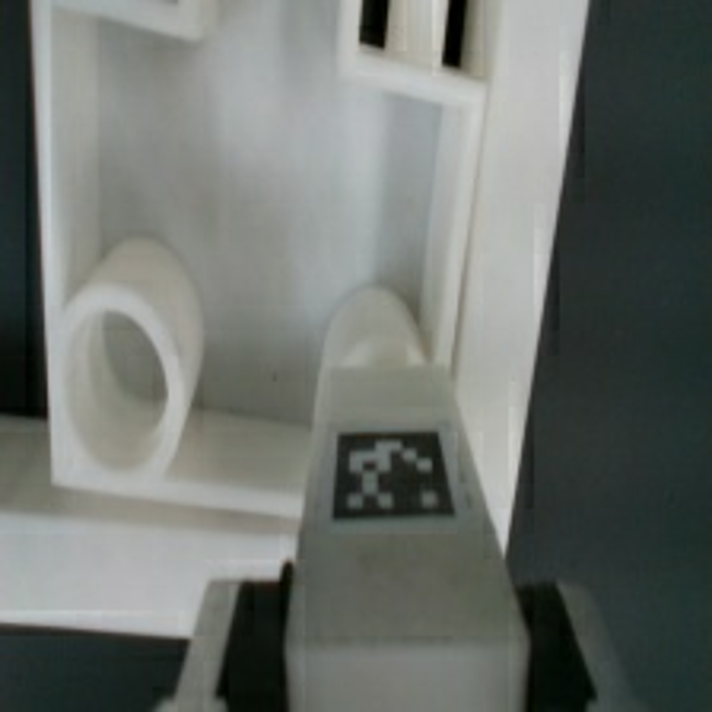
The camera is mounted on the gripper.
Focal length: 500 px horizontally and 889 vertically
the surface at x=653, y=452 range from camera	18 cm
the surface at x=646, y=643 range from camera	19 cm
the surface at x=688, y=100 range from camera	15 cm
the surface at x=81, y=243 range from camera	13 cm
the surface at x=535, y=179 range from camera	12 cm
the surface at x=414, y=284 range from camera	16 cm
